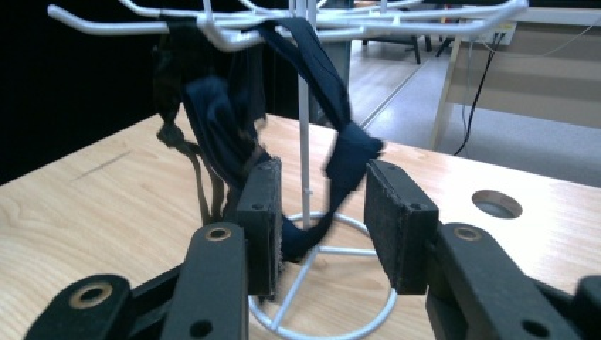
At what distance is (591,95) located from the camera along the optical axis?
112.1cm

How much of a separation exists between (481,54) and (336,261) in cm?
126.8

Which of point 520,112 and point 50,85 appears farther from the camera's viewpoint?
point 520,112

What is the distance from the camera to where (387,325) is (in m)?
0.232

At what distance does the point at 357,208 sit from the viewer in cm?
33.9

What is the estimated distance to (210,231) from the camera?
0.227 ft

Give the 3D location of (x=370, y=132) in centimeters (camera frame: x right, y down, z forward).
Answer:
(42.4, -22.3, 184.8)

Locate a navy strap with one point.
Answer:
[340,163]

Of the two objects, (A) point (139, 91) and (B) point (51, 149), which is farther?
(A) point (139, 91)

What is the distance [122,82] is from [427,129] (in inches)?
62.95

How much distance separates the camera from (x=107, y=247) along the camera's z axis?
0.303 m

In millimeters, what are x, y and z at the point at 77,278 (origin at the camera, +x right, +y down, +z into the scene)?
(-199, 98, 274)

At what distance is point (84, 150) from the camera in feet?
1.510

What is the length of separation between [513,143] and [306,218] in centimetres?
189.6

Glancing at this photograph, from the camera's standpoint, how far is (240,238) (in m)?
0.067

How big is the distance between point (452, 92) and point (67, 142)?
1502 mm

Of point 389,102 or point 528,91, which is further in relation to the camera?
point 389,102

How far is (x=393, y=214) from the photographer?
0.257 feet
